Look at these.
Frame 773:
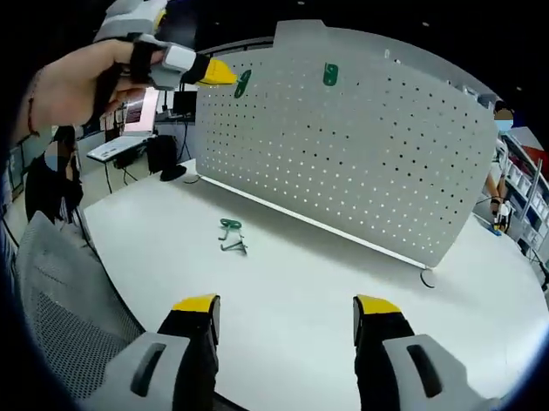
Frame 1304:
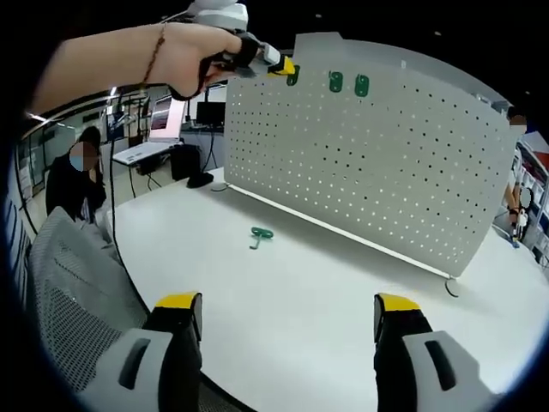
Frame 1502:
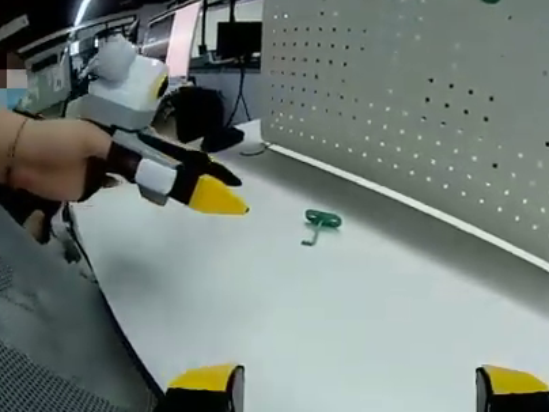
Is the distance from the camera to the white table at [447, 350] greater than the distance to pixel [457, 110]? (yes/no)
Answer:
No.
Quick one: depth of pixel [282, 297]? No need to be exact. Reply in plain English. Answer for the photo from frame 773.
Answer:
The scene depth at pixel [282, 297] is 24 centimetres.
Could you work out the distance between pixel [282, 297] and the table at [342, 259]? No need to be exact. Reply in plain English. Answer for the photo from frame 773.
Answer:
The 3D distance between pixel [282, 297] and the table at [342, 259] comes to 14 centimetres.
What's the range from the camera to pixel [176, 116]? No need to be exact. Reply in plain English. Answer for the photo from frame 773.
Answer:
The distance between the camera and pixel [176, 116] comes out to 233 centimetres.
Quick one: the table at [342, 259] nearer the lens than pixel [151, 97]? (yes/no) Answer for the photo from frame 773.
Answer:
Yes.
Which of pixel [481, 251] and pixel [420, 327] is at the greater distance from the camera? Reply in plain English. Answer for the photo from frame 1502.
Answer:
Of pixel [481, 251] and pixel [420, 327], the more distant from the viewpoint is pixel [481, 251].
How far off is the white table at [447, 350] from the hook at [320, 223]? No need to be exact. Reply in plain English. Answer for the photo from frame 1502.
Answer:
As the crow flies, the hook at [320, 223] to the white table at [447, 350] is 20 centimetres.
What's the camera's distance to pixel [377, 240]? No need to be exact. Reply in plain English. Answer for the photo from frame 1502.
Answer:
In camera coordinates, pixel [377, 240] has a depth of 31 centimetres.
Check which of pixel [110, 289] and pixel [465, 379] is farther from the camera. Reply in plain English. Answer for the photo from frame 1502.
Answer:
Between pixel [110, 289] and pixel [465, 379], the object deeper in the scene is pixel [110, 289].
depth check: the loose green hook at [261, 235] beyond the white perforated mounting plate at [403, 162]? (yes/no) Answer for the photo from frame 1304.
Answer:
Yes.
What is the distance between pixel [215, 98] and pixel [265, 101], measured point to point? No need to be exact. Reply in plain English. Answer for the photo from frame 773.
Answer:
The segment joining pixel [215, 98] and pixel [265, 101] has a length of 16 centimetres.
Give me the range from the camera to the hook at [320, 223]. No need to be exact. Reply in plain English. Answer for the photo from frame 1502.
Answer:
The z-distance from the camera to the hook at [320, 223] is 34 centimetres.
